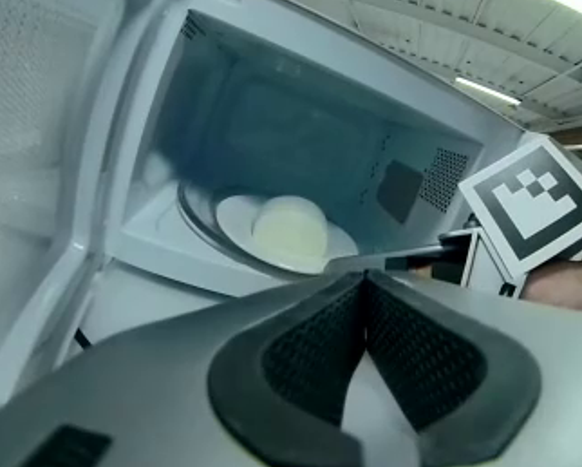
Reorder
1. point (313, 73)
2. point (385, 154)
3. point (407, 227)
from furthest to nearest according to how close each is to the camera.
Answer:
point (385, 154)
point (407, 227)
point (313, 73)

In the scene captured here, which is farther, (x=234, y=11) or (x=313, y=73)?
(x=313, y=73)

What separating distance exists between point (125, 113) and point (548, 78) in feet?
14.04

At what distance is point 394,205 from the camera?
348 millimetres

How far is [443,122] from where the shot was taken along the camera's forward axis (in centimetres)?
18.7

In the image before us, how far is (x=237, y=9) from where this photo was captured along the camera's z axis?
14.2 cm

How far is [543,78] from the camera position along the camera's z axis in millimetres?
2172

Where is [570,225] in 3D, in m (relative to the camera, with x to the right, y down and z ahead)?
(0.130, 0.008, 0.091)

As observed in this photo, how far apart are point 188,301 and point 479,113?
0.30 m

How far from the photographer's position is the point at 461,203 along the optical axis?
22.9 centimetres

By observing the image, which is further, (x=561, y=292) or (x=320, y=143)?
(x=320, y=143)

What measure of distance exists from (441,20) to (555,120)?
265.4 centimetres

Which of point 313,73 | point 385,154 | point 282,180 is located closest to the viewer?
point 313,73

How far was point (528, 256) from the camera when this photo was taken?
0.338ft

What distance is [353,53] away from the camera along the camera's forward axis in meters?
0.16

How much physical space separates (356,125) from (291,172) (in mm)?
139

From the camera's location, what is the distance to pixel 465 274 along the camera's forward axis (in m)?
0.13

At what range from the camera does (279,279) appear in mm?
247

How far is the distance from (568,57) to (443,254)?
3.71 metres

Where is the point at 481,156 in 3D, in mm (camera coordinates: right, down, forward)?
(175, -62, 204)

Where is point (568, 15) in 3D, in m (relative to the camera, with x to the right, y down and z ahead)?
(2.399, -1.725, 1.033)

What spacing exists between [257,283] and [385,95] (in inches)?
7.42
